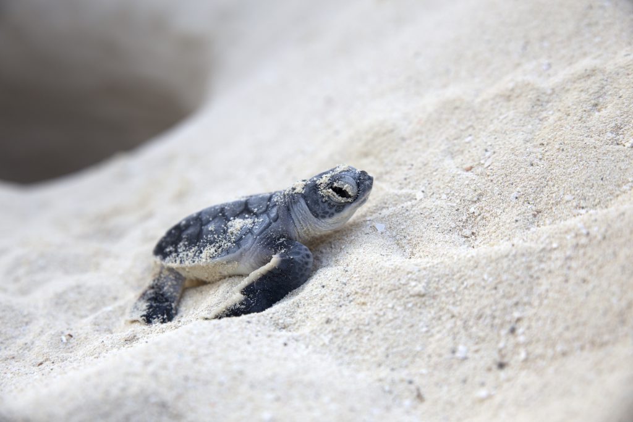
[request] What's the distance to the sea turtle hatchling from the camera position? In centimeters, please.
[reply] about 18.8 cm
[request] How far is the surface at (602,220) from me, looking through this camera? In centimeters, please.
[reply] about 15.4 cm
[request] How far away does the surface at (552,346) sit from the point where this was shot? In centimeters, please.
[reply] about 14.1 cm
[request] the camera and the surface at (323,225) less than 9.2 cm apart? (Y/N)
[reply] N
